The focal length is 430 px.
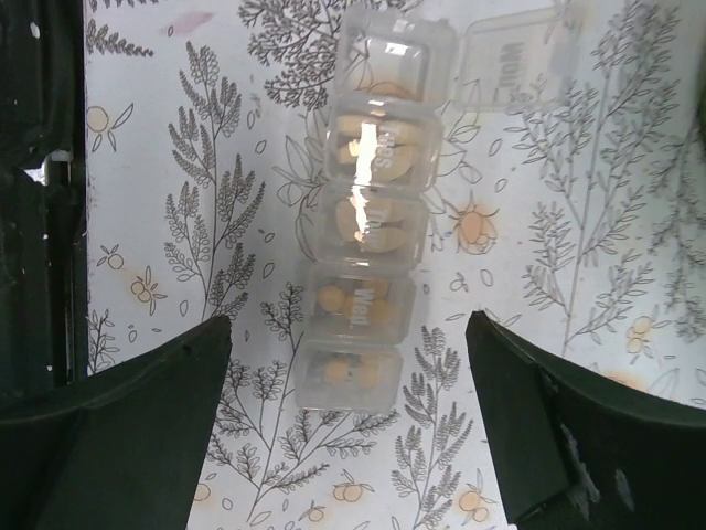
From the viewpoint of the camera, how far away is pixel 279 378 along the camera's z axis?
185 mm

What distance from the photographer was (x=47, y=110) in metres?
0.154

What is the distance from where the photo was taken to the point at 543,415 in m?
0.092

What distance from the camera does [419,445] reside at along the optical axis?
0.203 meters

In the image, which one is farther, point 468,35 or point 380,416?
point 380,416

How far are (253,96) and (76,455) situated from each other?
0.429 ft

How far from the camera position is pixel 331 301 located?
18.0 cm

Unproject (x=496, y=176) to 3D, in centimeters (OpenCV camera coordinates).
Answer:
(5.9, -3.9, 17.8)

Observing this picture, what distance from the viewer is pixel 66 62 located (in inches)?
5.96

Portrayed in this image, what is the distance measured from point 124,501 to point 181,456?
0.086 feet

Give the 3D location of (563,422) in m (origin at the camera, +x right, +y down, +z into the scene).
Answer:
(0.041, 0.029, 0.083)

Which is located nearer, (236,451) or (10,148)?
(10,148)

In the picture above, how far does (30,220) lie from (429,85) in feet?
0.524

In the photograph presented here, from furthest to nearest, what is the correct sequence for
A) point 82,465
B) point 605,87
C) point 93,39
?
point 605,87 > point 93,39 > point 82,465

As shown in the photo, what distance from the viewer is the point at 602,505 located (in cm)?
7.1

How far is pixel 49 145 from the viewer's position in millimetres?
156

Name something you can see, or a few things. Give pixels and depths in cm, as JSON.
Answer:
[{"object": "containers", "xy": [370, 221], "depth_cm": 17.4}, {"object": "open lid", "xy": [513, 55], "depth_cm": 16.8}]
